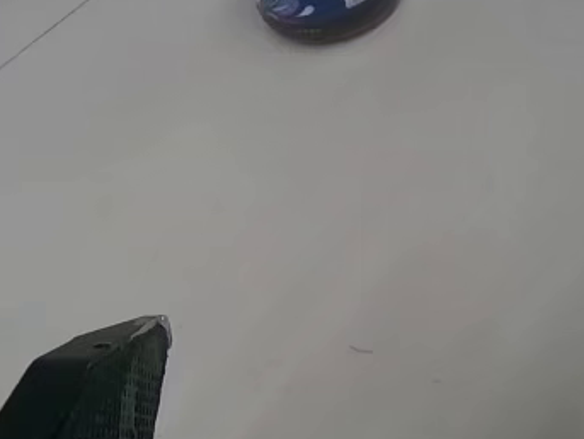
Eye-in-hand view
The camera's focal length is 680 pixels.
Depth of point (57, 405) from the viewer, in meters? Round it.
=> 0.07 meters
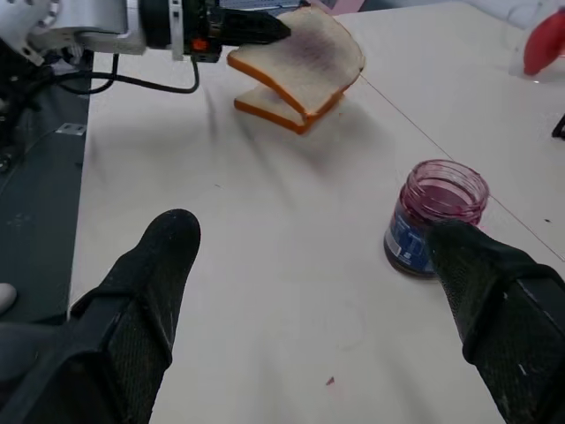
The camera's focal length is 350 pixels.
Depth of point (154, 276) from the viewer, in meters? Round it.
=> 0.07 meters
